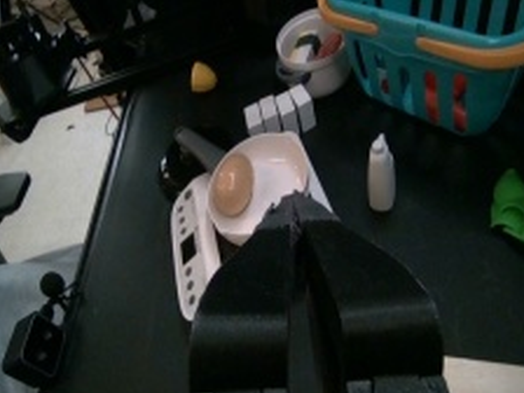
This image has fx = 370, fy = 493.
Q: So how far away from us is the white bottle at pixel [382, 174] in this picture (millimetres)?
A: 379 millimetres
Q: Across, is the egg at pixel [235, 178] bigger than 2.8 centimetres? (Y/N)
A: Y
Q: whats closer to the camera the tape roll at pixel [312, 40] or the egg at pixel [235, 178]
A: the egg
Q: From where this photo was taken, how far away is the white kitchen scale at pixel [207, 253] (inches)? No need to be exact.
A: 15 inches
